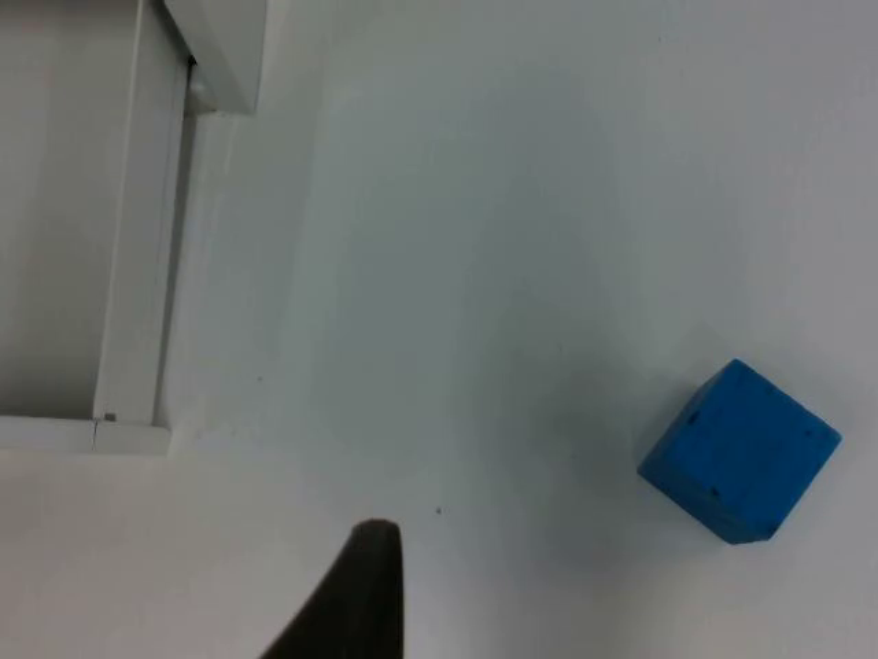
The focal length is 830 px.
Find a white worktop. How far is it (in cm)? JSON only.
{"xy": [480, 247], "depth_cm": 39.1}
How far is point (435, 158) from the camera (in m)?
0.404
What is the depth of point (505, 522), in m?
0.356
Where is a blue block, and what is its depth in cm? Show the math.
Location: (741, 448)
Opposite edges: (694, 517), (786, 394)
Size in the image = √((786 − 694)² + (517 − 394)²) = 154 px
True size ≈ 6.3 cm
Distance from the camera = focal length × true size / size in the image = 830 × 6.3 / 154 = 34.0 cm
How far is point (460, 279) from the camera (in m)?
0.387
